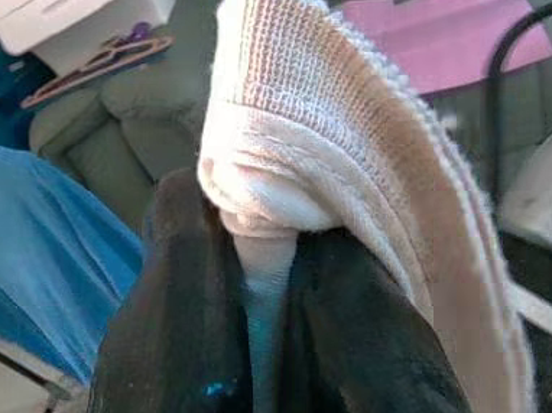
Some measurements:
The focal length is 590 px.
In this photo, of pixel x=83, y=204 and pixel x=318, y=106, the one closer to the camera is pixel x=318, y=106.
The camera sees pixel x=507, y=314 at a depth of 9 cm.
Measured from the camera, pixel x=64, y=197 is 79 cm away.
Pixel x=507, y=234 has a depth from the camera of 29 cm.
